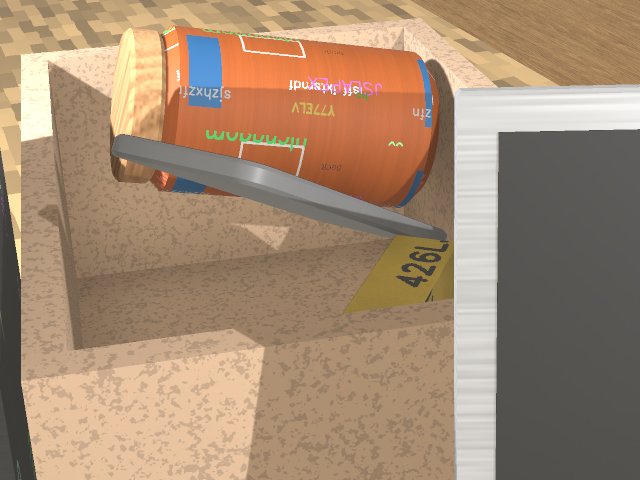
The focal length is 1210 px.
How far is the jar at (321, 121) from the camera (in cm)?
53.9
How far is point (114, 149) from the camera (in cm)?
43.0
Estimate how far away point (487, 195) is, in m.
0.267
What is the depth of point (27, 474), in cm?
38.6
